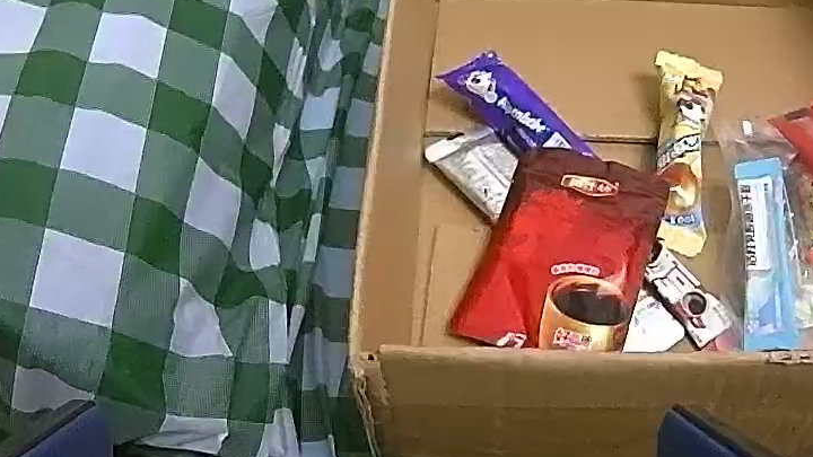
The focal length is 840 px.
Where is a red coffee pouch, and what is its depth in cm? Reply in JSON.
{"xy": [560, 260], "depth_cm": 37.5}
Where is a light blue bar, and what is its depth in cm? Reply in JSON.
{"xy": [763, 243], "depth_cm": 36.3}
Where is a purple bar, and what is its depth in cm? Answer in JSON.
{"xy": [509, 113], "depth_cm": 43.4}
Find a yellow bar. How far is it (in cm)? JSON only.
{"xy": [684, 141], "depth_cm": 40.8}
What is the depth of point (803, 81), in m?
0.463
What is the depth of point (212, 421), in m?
0.326
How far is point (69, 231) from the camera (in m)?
0.302
